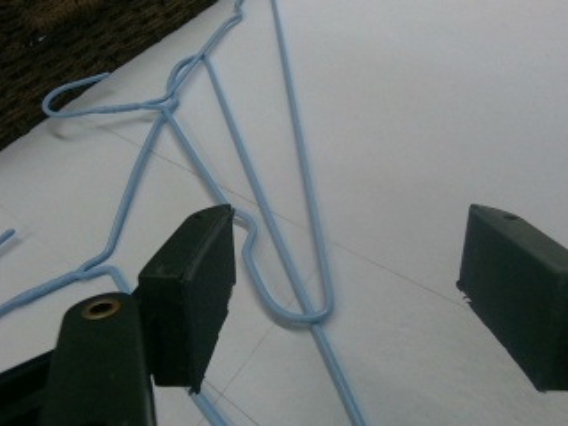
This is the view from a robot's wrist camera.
### ok so point (167, 164) and point (354, 331), which one is further away from the camera in this shot
Use a full sentence.
From the camera's viewpoint, the farther of point (167, 164) and point (354, 331) is point (167, 164).

### Is point (148, 276) nearer than 4 cm to the camera or not?
No.

### distance camera point (34, 96)
(Unit: cm) A rough figure will do. Use a full sentence.
Along the camera's viewing axis, point (34, 96) is 33 cm out.

### Estimate depth: point (403, 148). (Unit: cm) A rough figure will do. Use a full sentence.
The camera is separated from point (403, 148) by 24 cm.

### How far into the scene is point (164, 258), counting from the camera? (Unit: cm) A rough figure will do. Use a full sentence.
Seen from the camera, point (164, 258) lies at a depth of 8 cm.

### Let me know the depth of point (322, 57). (Unit: cm) A rough figure will do. Use a full sentence.
Looking through the camera, point (322, 57) is about 32 cm away.

### how far is it point (403, 148) to point (34, 96)
(Unit: cm) A rough figure will do. Use a full sentence.
Between point (403, 148) and point (34, 96), the distance is 30 cm.

### Estimate, in the real 3D scene, the distance from point (322, 57) to point (167, 164). (Unit: cm) A rough figure will do. Use a full sentence.
Going straight from point (322, 57) to point (167, 164) covers 15 cm.

